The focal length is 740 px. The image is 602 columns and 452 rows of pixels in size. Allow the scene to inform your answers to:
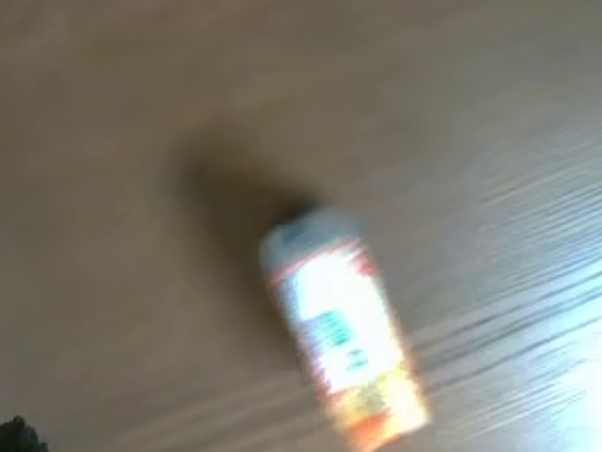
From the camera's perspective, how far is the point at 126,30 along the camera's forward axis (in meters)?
0.264

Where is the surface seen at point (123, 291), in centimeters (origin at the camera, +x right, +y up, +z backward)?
(-6.4, -2.4, -28.5)

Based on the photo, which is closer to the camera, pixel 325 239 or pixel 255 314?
pixel 325 239

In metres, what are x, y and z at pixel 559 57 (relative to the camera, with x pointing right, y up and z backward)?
(0.101, 0.066, -0.275)

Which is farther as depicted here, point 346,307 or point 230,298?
point 230,298

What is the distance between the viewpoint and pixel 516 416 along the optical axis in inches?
12.18

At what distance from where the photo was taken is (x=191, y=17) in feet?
0.866

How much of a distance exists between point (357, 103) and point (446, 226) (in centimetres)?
6.0

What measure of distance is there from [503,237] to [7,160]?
0.186 meters

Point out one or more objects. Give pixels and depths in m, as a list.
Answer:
- carton (339, 341): 0.236 m

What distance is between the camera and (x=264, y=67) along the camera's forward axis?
0.269 meters

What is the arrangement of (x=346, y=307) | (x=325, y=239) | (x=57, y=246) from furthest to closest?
(x=57, y=246)
(x=325, y=239)
(x=346, y=307)

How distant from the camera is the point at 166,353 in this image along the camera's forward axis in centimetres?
29.2

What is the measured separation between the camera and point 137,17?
26.3cm

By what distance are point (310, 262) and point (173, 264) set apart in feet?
0.226

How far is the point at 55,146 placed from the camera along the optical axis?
0.272m

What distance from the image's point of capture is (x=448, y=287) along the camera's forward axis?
0.294 metres

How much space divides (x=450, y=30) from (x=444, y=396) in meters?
0.148
